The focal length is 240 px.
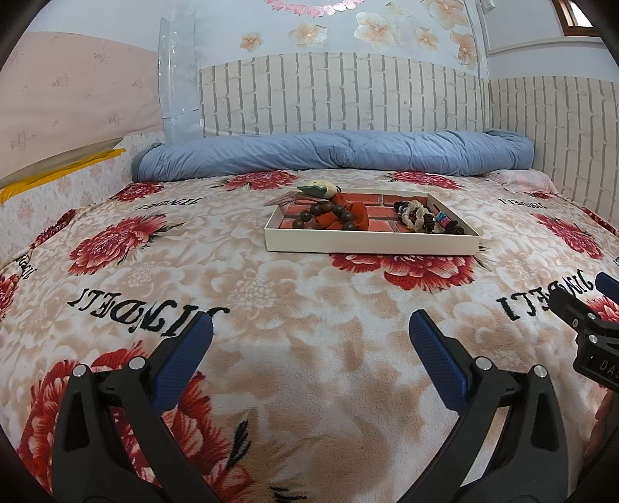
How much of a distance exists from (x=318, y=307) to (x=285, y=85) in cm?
128.8

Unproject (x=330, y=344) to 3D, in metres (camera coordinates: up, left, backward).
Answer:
(-0.086, -0.018, -0.199)

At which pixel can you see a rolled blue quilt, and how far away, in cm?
[348,151], 87.1 cm

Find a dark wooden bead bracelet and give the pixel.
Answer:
(321, 211)

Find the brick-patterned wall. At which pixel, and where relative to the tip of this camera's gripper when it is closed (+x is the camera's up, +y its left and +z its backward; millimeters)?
(341,93), offset (879, -173, -988)

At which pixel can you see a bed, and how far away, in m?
[310,406], 0.143 m

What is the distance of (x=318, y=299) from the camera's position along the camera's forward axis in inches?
10.01

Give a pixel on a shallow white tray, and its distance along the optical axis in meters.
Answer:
(371, 242), 0.322 meters

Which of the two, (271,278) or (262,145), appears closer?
(271,278)

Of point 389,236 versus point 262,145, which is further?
point 262,145

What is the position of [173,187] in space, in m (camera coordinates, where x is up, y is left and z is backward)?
(0.241, 0.557, -0.842)

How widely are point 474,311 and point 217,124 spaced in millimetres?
1452

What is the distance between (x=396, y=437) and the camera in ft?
0.368

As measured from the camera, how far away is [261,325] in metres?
0.219

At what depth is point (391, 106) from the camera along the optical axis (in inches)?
44.94

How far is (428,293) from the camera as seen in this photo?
0.819 ft

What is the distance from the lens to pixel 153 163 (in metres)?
0.885

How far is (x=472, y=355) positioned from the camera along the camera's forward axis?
0.163 metres

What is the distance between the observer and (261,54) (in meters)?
1.001

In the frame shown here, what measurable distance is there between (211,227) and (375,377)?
0.381m

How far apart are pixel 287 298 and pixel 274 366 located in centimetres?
9.0

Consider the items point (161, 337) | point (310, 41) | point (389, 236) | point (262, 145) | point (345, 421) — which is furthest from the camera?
point (310, 41)

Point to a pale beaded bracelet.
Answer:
[412,211]
